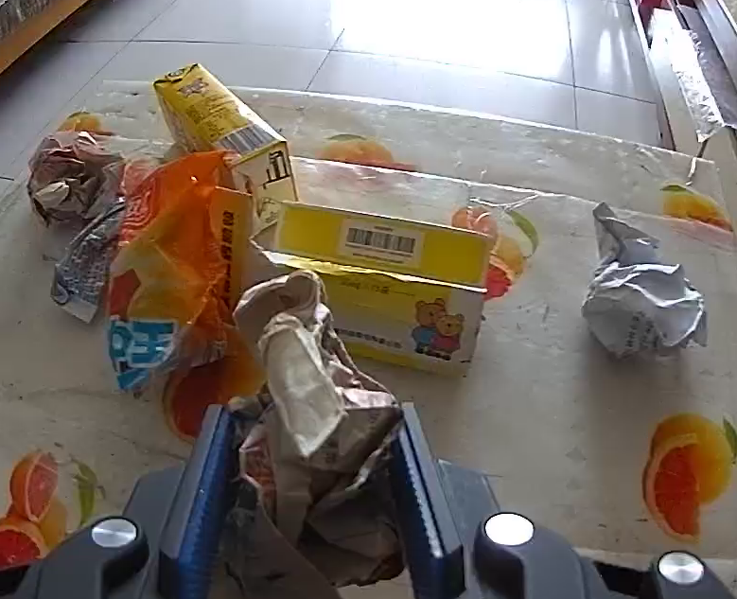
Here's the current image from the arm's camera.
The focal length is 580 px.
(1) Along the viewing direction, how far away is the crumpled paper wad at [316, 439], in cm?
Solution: Roughly 9.8 cm
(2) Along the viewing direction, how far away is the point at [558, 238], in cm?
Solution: Roughly 34.7 cm
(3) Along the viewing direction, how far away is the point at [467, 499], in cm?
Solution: Roughly 8.7 cm
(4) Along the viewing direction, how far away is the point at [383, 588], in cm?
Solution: Roughly 22.9 cm
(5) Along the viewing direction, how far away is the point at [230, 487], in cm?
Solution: Roughly 9.9 cm
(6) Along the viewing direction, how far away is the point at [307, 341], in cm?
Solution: Roughly 11.6 cm
